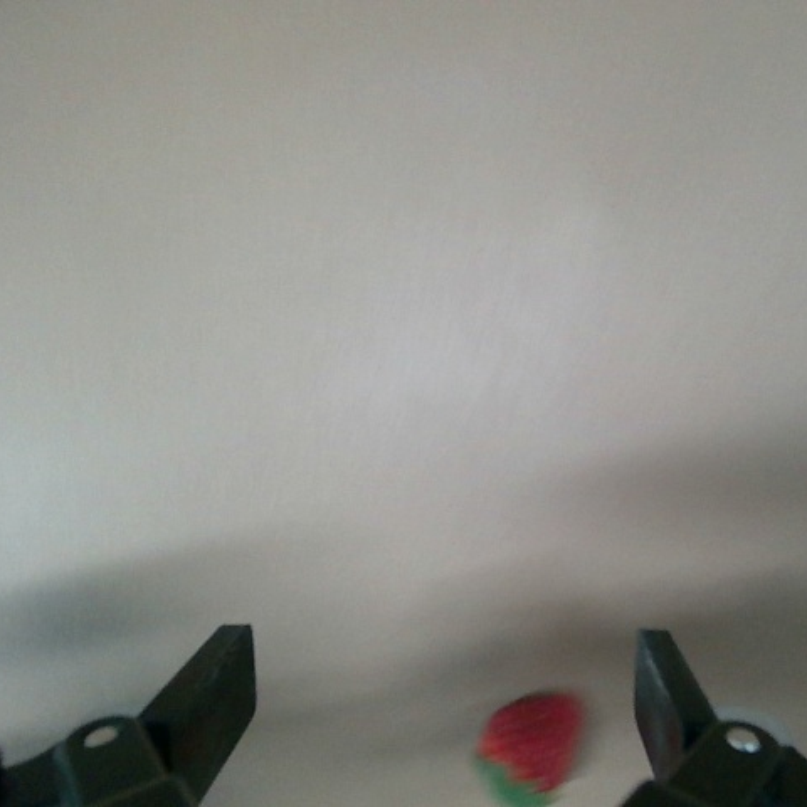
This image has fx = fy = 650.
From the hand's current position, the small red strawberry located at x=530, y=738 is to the right.
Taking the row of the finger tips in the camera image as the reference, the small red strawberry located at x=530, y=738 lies below it.
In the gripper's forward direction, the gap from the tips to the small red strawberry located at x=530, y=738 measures 5.7cm.
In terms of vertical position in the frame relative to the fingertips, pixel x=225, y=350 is further up.
